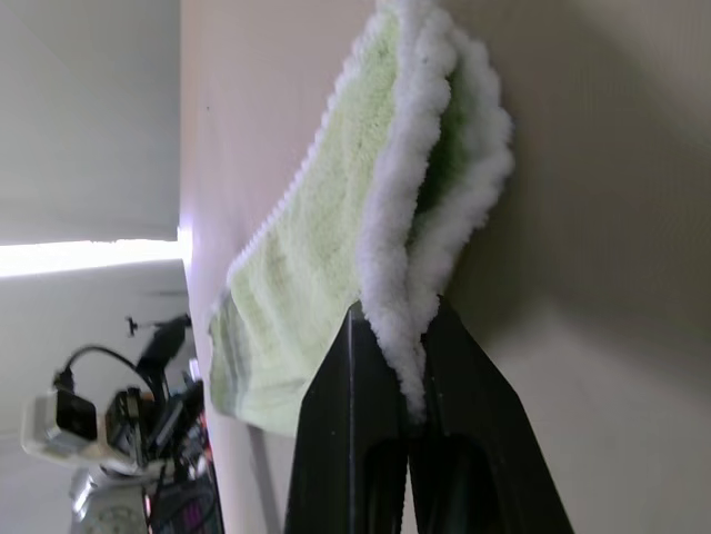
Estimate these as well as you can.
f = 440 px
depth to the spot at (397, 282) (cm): 7
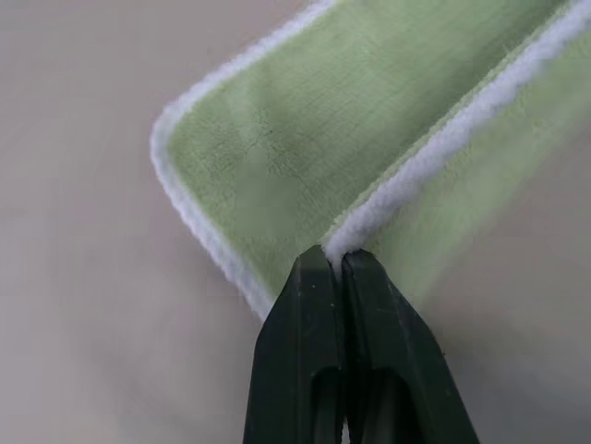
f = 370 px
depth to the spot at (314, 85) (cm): 14
